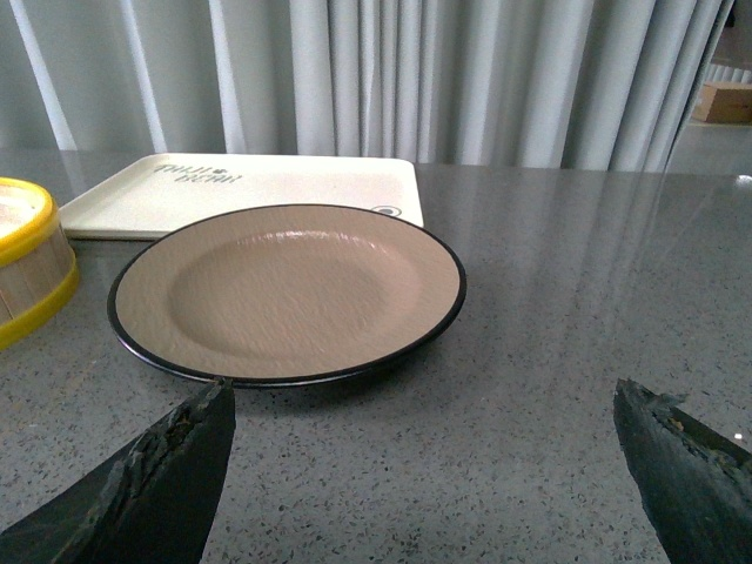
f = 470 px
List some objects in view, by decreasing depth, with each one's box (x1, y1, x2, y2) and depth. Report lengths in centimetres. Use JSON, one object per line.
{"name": "white curtain", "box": [0, 0, 730, 170], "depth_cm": 65.7}
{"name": "cream rectangular tray", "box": [60, 154, 423, 240], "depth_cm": 56.2}
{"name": "brown oval plate", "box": [108, 204, 466, 387], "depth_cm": 33.1}
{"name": "yellow and beige container", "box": [0, 177, 79, 349], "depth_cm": 32.4}

